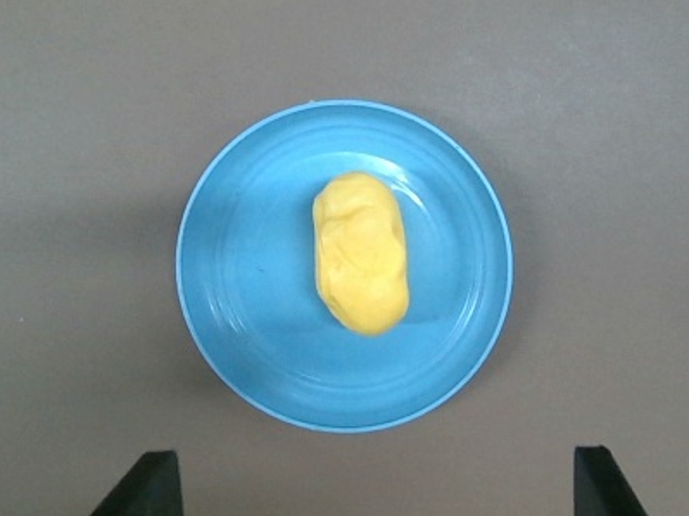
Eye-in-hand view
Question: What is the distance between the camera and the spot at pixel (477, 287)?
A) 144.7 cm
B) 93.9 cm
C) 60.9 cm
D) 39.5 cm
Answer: D

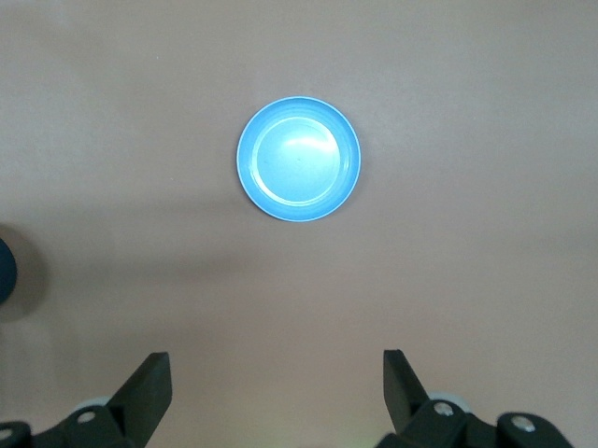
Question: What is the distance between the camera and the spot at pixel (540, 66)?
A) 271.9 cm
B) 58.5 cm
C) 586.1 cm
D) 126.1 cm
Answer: B

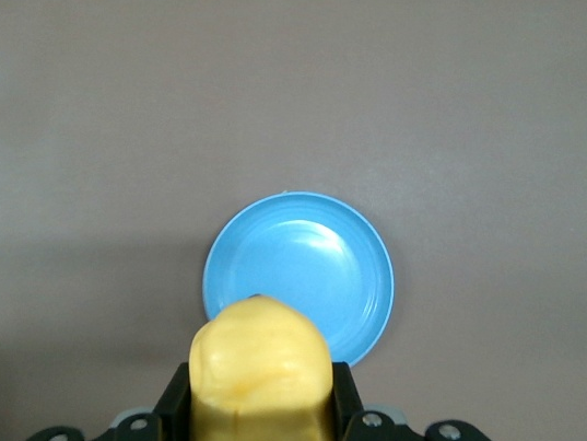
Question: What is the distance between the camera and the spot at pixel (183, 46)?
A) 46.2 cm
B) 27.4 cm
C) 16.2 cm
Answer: A

